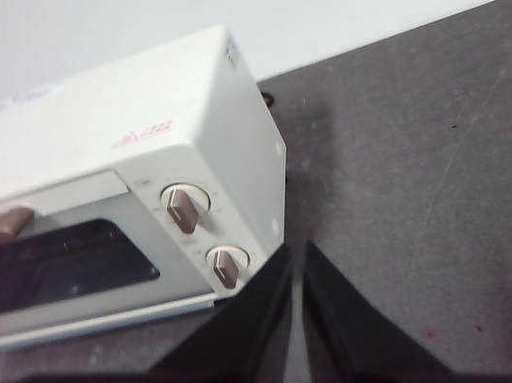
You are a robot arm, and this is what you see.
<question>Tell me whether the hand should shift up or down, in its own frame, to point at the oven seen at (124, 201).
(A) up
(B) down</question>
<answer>(B)</answer>
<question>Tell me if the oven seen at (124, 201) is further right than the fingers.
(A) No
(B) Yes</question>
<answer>(A)</answer>
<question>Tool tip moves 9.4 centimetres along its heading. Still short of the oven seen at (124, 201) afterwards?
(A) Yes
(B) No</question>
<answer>(A)</answer>
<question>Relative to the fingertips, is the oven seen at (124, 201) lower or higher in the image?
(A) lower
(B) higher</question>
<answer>(B)</answer>
